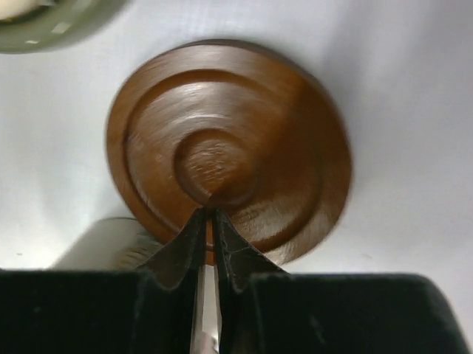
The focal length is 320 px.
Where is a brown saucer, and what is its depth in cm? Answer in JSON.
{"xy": [228, 136], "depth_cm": 13.3}
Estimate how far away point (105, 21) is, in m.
0.13
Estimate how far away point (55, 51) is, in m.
0.14
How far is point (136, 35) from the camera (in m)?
0.13
